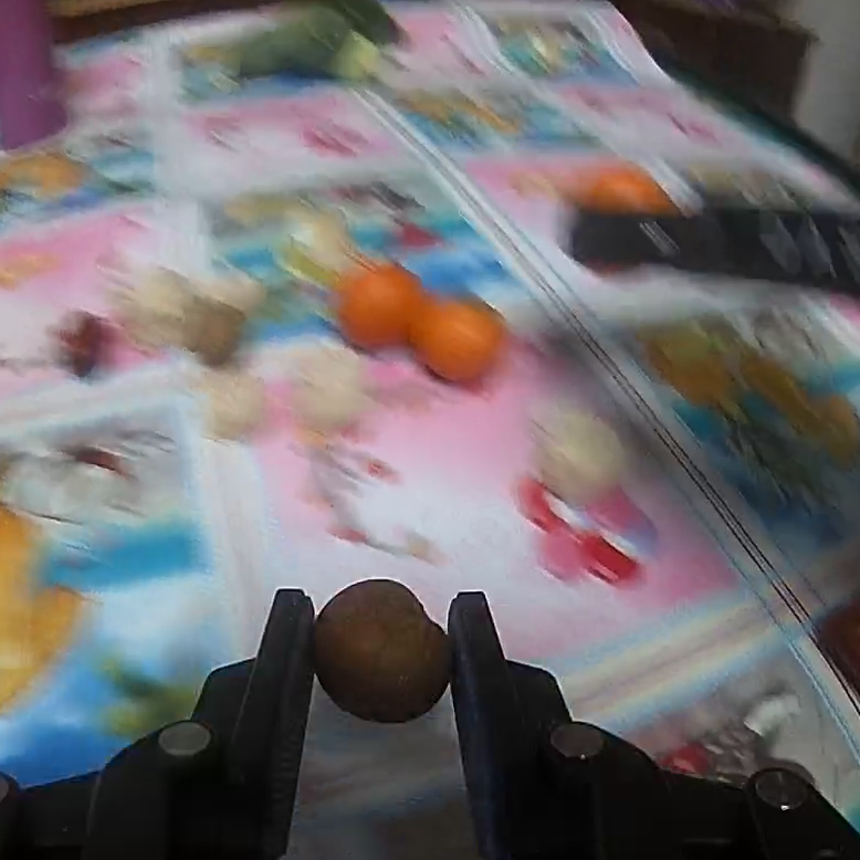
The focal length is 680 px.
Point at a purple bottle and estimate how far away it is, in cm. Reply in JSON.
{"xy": [22, 97], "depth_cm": 38.5}
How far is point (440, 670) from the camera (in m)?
0.115
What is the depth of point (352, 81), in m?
0.479
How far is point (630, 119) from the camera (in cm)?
45.9
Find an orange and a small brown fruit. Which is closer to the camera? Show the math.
Orange: at (378, 296), depth ≈ 23.0 cm
Small brown fruit: at (378, 651), depth ≈ 11.2 cm
Compare the depths: 11.2 < 23.0
Closer to the camera: small brown fruit
